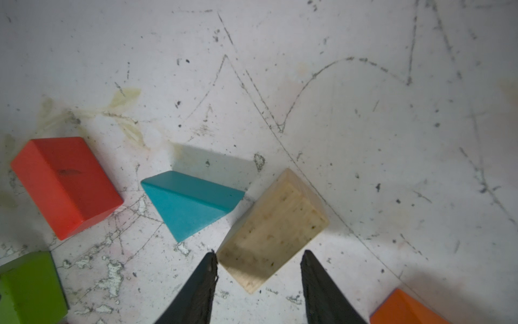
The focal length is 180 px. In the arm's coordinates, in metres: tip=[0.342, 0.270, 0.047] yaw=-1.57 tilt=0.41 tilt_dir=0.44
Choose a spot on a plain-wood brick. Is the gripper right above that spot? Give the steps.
Plain-wood brick: pixel (273, 228)
Going straight down, the gripper lands at: (258, 260)
Error right in the picture ≈ 0.008 m
Error up in the picture ≈ 0.018 m
Picture right, in the arm's axes = (cos(yaw), sin(yaw)) = (cos(-1.57), sin(-1.57)) = (0.001, -1.000)
Picture up, in the arm's axes = (-sin(yaw), cos(yaw)) = (1.000, 0.001)
Move = error right × picture right + error up × picture up = 0.008 × (0.001, -1.000) + 0.018 × (1.000, 0.001) = (0.018, -0.008) m
Goal = tip + move = (0.342, 0.270) + (0.018, -0.008) = (0.360, 0.262) m
Length of the move = √(0.018² + (-0.008)²) = 0.01970 m
Lined up (within 0.02 m)? 0.01970 < 0.02, so yes
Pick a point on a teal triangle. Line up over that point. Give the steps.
Teal triangle: pixel (190, 205)
Going straight down, the gripper lands at: (258, 260)
Error right in the picture ≈ -0.037 m
Error up in the picture ≈ 0.027 m
Picture right, in the arm's axes = (cos(yaw), sin(yaw)) = (cos(-1.57), sin(-1.57)) = (0.001, -1.000)
Picture up, in the arm's axes = (-sin(yaw), cos(yaw)) = (1.000, 0.001)
Move = error right × picture right + error up × picture up = -0.037 × (0.001, -1.000) + 0.027 × (1.000, 0.001) = (0.027, 0.037) m
Goal = tip + move = (0.342, 0.270) + (0.027, 0.037) = (0.369, 0.307) m
Length of the move = √(0.027² + 0.037²) = 0.046 m
Already lined up (within 0.02 m)? 0.046 ≥ 0.02, so no
